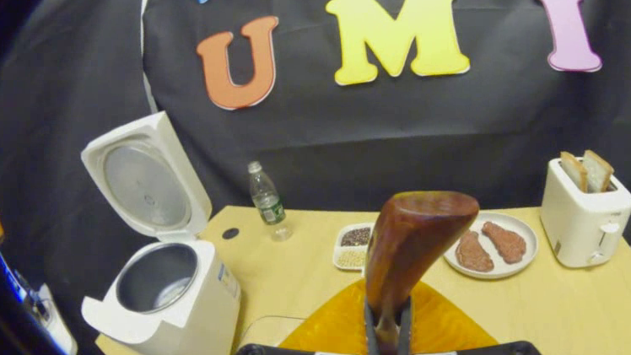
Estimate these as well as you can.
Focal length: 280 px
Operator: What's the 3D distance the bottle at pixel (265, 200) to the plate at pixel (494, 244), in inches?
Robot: 20.6 in
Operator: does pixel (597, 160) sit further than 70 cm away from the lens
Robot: no
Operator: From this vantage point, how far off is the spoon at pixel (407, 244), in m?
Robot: 0.080 m
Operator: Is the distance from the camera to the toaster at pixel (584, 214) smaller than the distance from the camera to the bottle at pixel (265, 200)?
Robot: yes
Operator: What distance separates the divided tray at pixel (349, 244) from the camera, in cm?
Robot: 58.7 cm
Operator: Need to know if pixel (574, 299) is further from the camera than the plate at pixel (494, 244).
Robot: no
